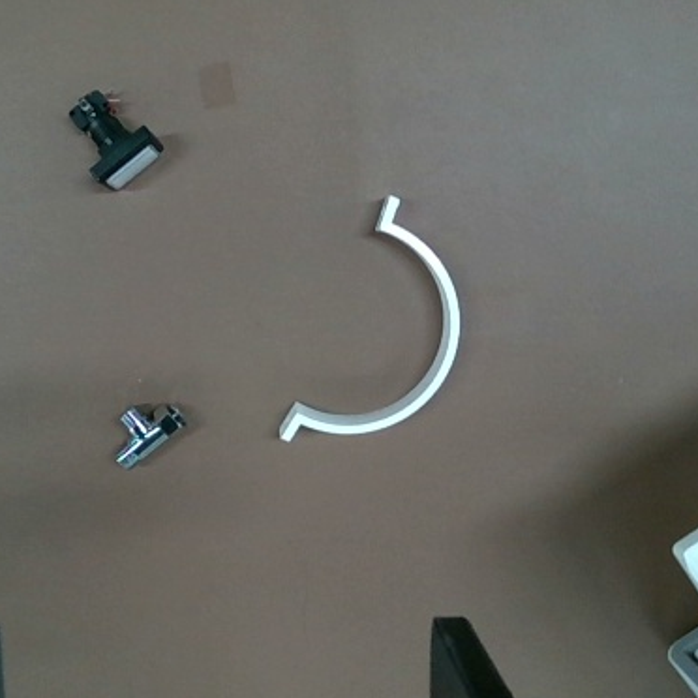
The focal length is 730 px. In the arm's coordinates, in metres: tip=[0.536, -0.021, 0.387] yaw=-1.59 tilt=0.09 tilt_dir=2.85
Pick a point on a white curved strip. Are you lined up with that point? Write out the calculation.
White curved strip: pixel (304, 417)
Where the gripper would land: (265, 351)
Gap right in the image ≈ 0.028 m
Gap up in the image ≈ -0.047 m
Image right, in the arm's axes = (cos(yaw), sin(yaw)) = (cos(-1.59), sin(-1.59)) = (-0.019, -1.000)
Image up, in the arm's axes = (-sin(yaw), cos(yaw)) = (1.000, -0.019)
Move = gap right × image right + gap up × image up = 0.028 × (-0.019, -1.000) + (-0.047) × (1.000, -0.019) = (-0.048, -0.027) m
Goal = tip + move = (0.536, -0.021) + (-0.048, -0.027) = (0.488, -0.048) m
Length of the move = √((-0.048)² + (-0.027)²) = 0.055 m
Lined up (within 0.02 m)? 0.055 ≥ 0.02, so no
